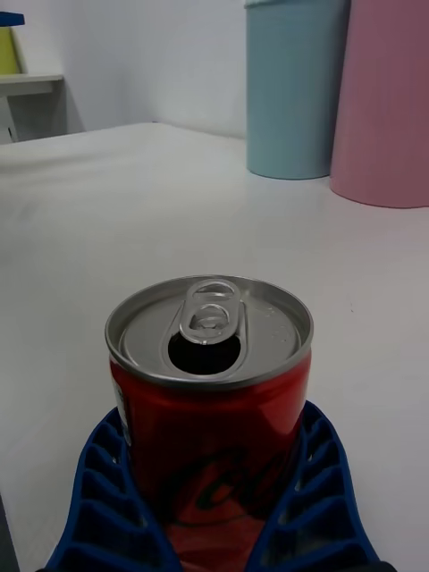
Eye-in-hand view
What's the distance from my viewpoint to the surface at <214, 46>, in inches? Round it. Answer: 30 inches or so.
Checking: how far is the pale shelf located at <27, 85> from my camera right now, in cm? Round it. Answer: Approximately 146 centimetres.
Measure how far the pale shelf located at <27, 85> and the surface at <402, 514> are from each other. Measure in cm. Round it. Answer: Around 184 centimetres.
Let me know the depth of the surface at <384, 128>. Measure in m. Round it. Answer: Depth: 0.39 metres.
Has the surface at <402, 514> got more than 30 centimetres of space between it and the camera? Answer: No.
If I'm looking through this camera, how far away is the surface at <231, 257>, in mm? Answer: I'd estimate 339 millimetres.
